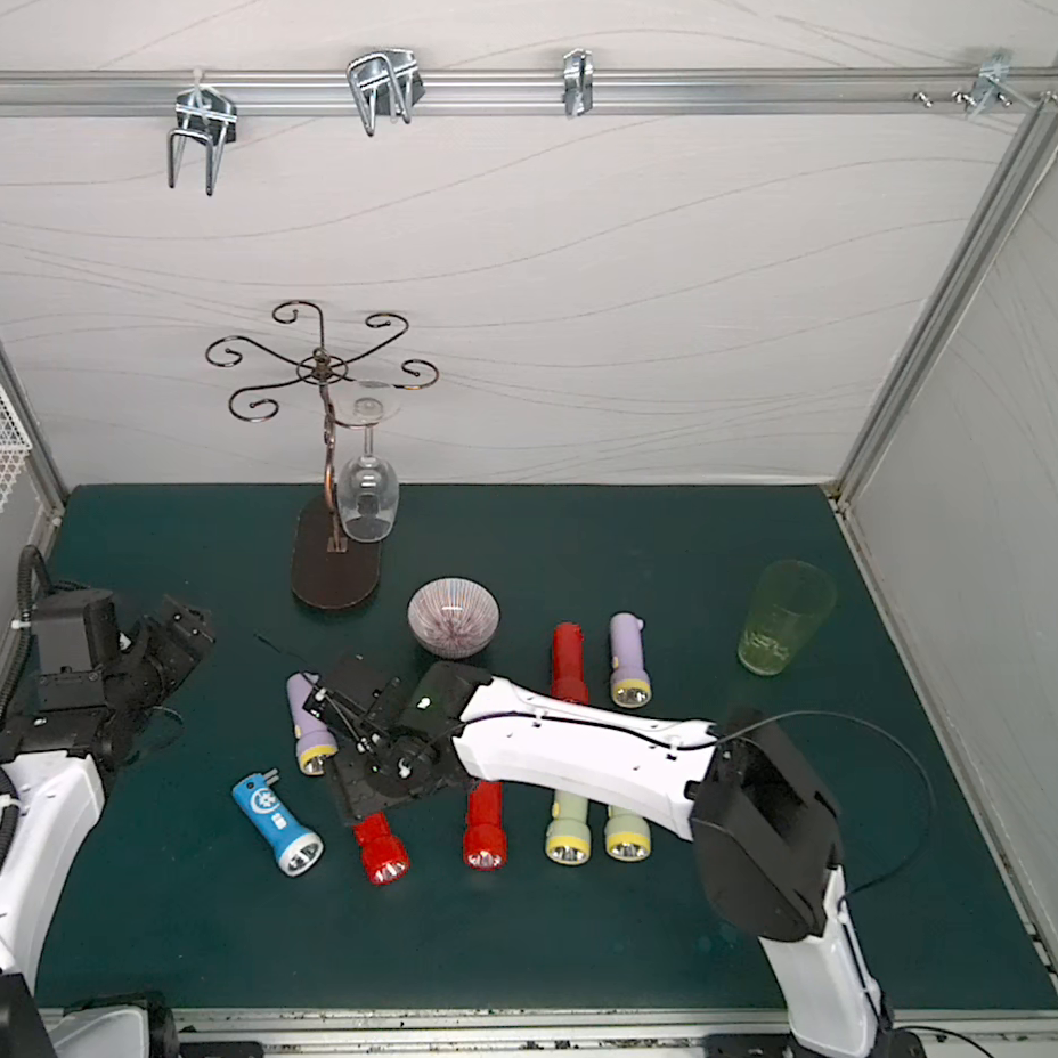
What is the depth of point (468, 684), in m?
0.64
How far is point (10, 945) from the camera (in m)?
0.44
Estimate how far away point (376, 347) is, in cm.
94.3
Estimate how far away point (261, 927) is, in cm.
87.2
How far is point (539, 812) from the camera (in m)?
0.91
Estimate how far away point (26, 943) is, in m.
0.46
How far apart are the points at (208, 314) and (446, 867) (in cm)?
71.9
